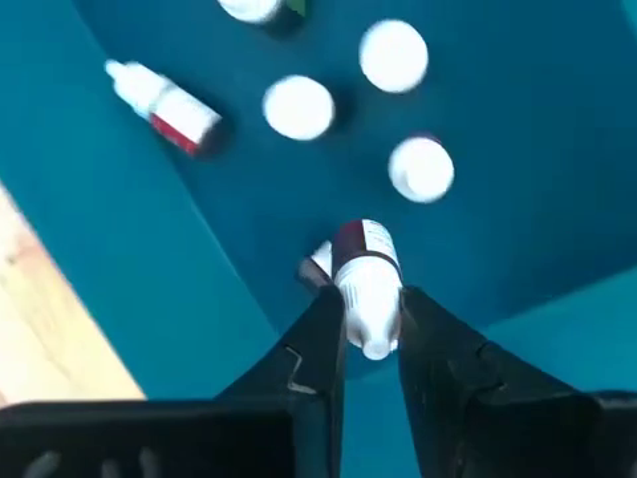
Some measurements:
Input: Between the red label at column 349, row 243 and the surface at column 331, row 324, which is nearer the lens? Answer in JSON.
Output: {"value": "surface at column 331, row 324"}
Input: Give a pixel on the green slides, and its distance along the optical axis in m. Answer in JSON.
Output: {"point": null, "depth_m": null}
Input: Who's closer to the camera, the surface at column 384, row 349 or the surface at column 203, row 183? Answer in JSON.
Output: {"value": "surface at column 384, row 349"}
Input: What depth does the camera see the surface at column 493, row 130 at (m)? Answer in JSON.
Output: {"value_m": 0.146}
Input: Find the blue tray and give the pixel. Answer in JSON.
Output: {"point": [552, 252]}
